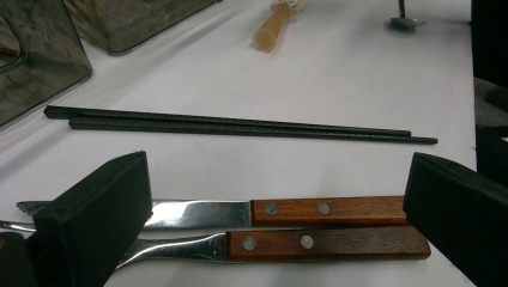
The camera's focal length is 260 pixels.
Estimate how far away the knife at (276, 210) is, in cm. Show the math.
Physical size: about 1.3 cm
Endpoints: (276, 200), (276, 226)
Apparent size = 226 - 200 = 26 px
Depth = focal length * physical size / apparent size = 260 * 1.3 / 26 = 13.0 cm
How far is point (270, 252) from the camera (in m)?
0.114
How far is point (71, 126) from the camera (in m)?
0.154
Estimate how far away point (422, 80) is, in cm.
23.3
